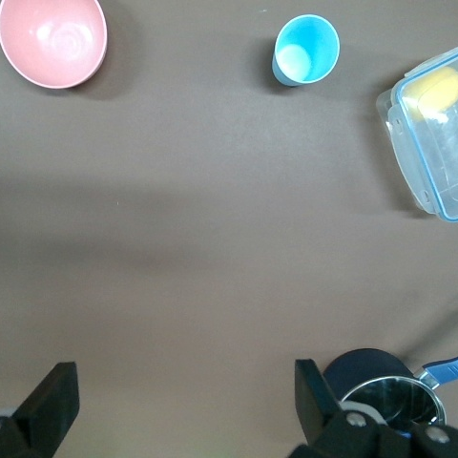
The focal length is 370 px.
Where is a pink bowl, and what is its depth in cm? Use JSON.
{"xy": [53, 40], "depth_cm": 48.3}
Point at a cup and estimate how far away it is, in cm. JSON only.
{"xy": [306, 52], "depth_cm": 49.8}
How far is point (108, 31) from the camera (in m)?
0.496
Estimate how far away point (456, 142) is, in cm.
46.8
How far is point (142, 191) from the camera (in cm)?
54.1
